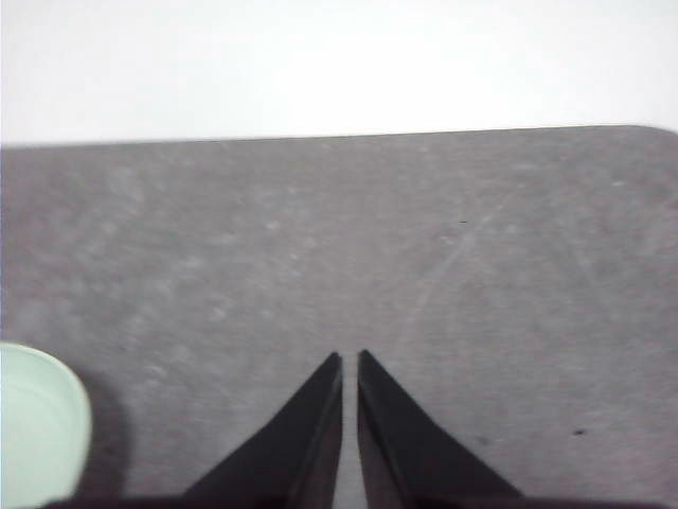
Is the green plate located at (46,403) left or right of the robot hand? Left.
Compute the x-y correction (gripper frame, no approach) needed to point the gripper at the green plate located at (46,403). 16.5 cm left and 9.9 cm down.
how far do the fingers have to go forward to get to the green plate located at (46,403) 11.0 cm.
